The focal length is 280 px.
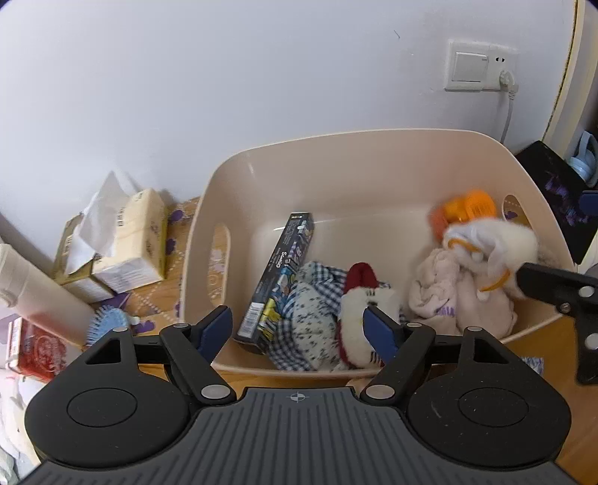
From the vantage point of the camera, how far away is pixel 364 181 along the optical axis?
1.014 ft

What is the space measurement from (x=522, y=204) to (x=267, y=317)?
0.27 m

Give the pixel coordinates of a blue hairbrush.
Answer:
(107,323)

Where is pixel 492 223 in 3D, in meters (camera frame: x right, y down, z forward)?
(0.160, -0.019, 0.196)

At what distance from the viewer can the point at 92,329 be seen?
280mm

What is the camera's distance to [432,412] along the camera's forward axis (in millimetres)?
52

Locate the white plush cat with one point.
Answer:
[357, 317]

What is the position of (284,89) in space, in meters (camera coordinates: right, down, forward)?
(-0.022, -0.204, 0.325)

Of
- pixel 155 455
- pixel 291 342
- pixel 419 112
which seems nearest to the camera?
pixel 155 455

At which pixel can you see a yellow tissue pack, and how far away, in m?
[133, 239], 0.298 m

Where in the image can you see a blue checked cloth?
(310, 299)

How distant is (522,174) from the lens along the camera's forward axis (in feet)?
0.67

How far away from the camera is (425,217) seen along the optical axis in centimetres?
32.4

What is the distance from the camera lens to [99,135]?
0.924 ft

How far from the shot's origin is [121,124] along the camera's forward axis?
0.932ft

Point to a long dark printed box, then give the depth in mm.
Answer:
(279, 282), 265 mm

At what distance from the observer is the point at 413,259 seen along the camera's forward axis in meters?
0.30

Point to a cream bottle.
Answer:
(34,291)

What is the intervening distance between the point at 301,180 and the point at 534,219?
248 mm

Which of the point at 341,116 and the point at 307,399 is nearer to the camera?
the point at 307,399

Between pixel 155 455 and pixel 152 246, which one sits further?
pixel 152 246

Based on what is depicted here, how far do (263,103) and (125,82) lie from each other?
18.4 centimetres

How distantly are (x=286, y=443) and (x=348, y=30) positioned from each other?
392mm
